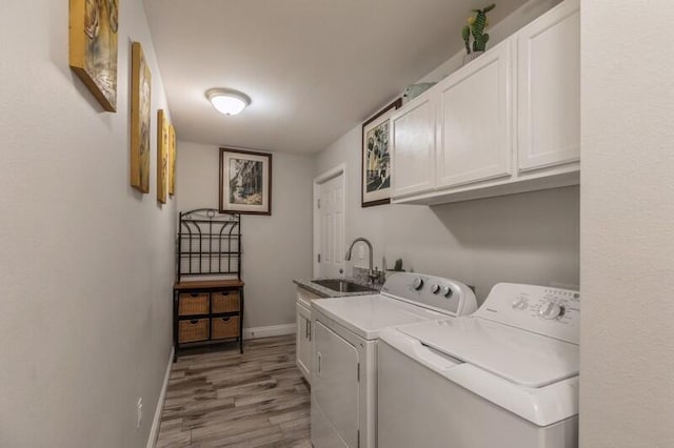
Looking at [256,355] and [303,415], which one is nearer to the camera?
[303,415]

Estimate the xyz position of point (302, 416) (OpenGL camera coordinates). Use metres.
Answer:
(-0.25, -1.41, -2.21)

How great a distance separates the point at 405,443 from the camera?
106 cm

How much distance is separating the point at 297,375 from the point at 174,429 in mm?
1077

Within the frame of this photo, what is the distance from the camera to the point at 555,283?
133 cm

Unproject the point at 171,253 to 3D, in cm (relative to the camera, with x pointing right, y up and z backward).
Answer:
(-169, -31, -310)

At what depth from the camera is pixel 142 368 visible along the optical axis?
1595 millimetres

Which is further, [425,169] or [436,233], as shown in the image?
[436,233]

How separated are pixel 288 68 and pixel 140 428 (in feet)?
7.50

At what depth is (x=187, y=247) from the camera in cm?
365

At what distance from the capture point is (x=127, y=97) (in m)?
1.29

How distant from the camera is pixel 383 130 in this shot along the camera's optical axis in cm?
264

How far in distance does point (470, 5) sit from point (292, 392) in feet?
9.52

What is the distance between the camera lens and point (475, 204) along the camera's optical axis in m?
1.76

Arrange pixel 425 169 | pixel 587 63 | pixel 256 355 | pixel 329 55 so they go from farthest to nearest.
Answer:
pixel 256 355 > pixel 329 55 > pixel 425 169 > pixel 587 63

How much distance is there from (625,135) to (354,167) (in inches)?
105

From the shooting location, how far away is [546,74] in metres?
1.06

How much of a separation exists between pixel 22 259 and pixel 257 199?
11.7 feet

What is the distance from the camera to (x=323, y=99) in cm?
259

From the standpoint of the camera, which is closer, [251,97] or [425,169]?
[425,169]

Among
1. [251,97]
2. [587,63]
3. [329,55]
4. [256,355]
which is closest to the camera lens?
[587,63]

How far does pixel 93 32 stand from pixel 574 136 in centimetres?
142

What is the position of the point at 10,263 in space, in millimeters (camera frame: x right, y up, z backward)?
(-531, -64, -493)
